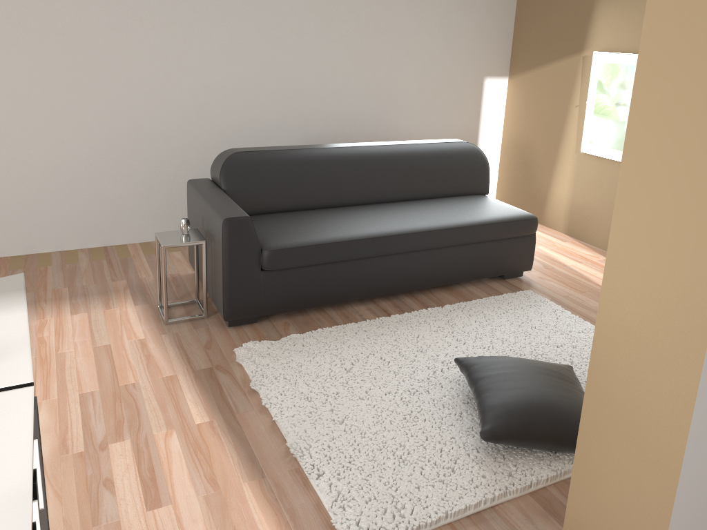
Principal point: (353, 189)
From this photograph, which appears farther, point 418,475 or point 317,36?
point 317,36

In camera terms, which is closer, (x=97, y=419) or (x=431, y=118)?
(x=97, y=419)

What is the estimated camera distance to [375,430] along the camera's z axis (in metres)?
2.50

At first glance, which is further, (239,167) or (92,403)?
(239,167)

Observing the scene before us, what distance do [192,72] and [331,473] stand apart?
315 cm

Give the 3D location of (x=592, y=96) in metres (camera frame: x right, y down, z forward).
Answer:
(1.93, -0.75, 4.89)

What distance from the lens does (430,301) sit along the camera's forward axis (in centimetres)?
384

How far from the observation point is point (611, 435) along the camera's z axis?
4.45ft

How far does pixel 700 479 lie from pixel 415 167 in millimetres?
3247

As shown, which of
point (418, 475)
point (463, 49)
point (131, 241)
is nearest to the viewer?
point (418, 475)

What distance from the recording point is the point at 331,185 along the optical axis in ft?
13.4

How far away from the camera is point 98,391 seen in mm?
2741

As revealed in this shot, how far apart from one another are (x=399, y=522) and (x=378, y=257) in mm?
1773

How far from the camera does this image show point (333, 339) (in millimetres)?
3231

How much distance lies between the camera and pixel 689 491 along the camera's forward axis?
4.07ft

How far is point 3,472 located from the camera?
50.1 inches

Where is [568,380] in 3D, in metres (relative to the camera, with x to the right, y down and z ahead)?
(0.95, 0.84, 2.68)

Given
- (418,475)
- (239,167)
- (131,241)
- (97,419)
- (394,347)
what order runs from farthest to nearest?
(131,241)
(239,167)
(394,347)
(97,419)
(418,475)

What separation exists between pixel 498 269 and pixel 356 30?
88.8 inches

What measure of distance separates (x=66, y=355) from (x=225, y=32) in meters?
2.55

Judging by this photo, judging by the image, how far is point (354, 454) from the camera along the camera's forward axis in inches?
92.9

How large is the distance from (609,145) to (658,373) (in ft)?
12.7

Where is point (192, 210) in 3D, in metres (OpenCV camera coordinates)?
(-1.01, 0.13, 3.83)
